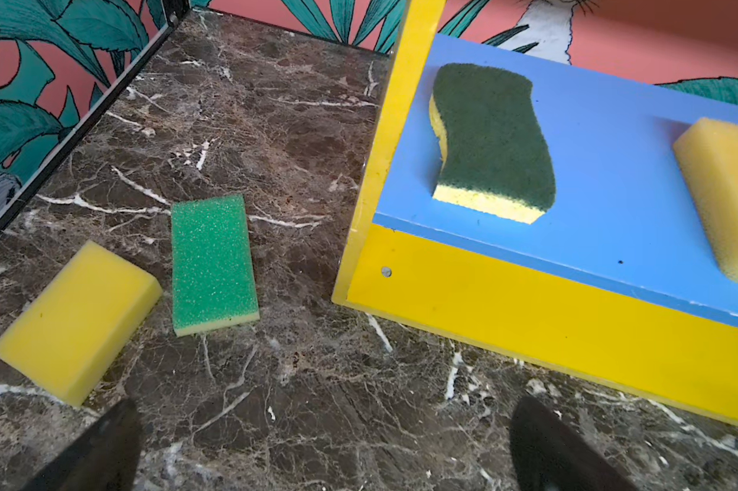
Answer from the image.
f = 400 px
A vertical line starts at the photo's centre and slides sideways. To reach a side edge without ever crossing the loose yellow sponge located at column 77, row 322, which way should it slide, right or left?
right

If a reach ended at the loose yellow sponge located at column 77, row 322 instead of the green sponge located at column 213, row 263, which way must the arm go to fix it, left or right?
right

